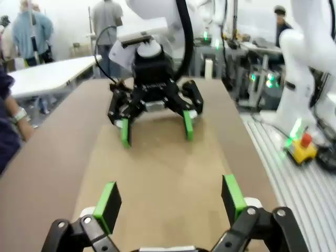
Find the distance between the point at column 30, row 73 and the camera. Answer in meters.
1.052 meters, roughly.
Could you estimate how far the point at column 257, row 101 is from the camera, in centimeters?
Looks like 212.2 centimeters.
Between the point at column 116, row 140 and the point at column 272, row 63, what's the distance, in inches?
Close to 103.6 inches.
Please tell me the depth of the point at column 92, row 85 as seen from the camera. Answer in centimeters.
74.5 centimeters.
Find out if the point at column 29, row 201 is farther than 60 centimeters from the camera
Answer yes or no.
No.
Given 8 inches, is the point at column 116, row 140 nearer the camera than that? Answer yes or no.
No.
